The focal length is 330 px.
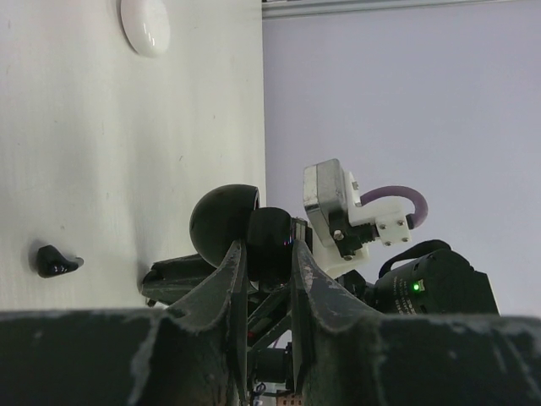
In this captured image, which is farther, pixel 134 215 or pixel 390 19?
pixel 390 19

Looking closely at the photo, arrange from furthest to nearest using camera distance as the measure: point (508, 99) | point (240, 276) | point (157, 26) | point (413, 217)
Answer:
point (508, 99) > point (157, 26) > point (413, 217) > point (240, 276)

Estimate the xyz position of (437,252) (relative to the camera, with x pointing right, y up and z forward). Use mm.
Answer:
(104, -32, 210)

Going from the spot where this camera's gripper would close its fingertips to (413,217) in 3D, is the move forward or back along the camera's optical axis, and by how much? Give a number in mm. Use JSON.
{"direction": "forward", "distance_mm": 32}

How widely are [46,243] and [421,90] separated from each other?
2.791ft

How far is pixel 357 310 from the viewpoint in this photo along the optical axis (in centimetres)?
7.4

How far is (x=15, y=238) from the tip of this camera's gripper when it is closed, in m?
0.119

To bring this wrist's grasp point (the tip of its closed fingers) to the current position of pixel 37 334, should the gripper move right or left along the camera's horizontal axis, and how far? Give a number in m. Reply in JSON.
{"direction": "left", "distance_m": 0.022}

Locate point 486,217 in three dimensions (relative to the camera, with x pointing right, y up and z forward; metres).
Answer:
(0.531, -0.039, 0.824)

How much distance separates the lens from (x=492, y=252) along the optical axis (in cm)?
83.3

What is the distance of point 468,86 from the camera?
0.789 metres

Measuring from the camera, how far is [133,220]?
24.9 cm

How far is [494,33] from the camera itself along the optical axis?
0.764 m

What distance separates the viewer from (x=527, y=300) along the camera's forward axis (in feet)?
2.749

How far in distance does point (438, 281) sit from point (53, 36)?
0.257 m

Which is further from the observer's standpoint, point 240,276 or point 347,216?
point 347,216

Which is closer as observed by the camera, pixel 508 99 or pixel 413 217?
pixel 413 217

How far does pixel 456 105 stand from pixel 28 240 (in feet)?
2.920

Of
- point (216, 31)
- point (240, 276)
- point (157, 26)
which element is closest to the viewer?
point (240, 276)

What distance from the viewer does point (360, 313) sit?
0.071 metres

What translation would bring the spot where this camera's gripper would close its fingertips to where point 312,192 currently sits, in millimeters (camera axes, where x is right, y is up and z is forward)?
(24, 25, 44)

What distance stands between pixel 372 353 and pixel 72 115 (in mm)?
210

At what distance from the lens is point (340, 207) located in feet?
0.590

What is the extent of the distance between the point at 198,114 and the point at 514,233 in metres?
0.836

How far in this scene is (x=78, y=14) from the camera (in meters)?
0.192

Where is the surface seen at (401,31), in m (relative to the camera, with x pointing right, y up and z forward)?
(0.308, 0.416, 0.796)

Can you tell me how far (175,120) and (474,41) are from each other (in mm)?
788
